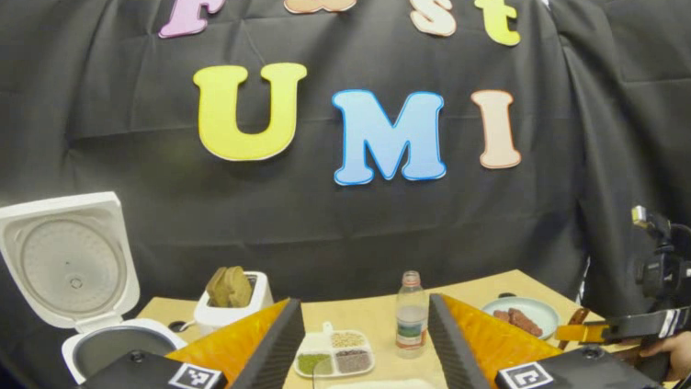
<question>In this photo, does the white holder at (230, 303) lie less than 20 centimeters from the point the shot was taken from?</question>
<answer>No.</answer>
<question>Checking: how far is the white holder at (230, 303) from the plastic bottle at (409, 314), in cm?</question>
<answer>36.4</answer>
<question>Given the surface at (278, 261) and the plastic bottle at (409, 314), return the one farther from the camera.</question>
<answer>surface at (278, 261)</answer>
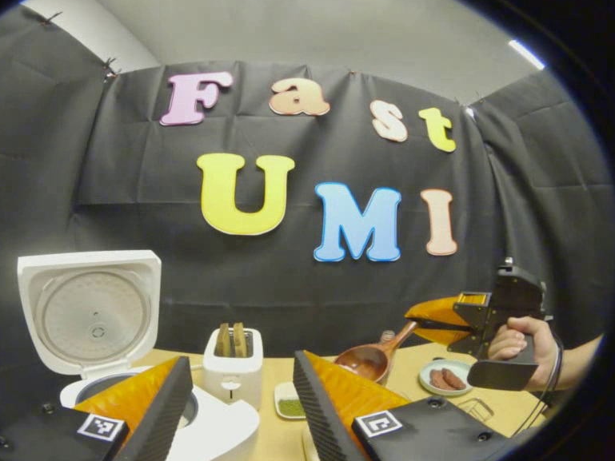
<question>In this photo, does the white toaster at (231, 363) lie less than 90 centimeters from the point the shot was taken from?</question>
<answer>Yes.</answer>
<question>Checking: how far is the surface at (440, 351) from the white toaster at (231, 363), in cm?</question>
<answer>83.3</answer>
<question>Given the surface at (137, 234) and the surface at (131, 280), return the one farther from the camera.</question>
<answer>surface at (137, 234)</answer>
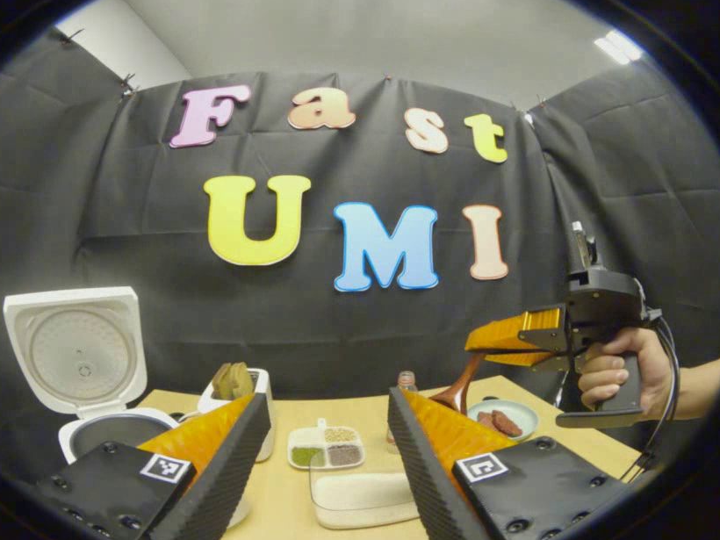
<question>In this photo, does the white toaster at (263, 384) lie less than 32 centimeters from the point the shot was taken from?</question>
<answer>No.</answer>
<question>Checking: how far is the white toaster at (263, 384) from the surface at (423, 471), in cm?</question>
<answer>60.0</answer>
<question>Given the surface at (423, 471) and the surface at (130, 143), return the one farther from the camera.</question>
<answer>surface at (130, 143)</answer>
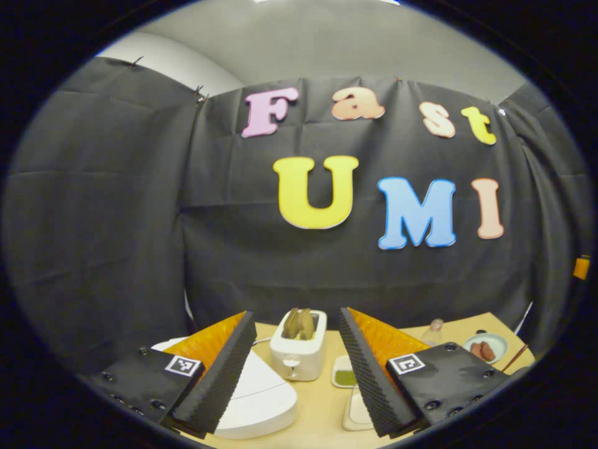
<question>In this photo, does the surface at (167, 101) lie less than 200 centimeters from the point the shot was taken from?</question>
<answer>Yes.</answer>
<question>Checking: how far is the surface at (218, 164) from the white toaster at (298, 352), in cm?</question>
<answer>95.4</answer>
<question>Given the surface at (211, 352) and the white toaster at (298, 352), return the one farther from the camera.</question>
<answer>white toaster at (298, 352)</answer>
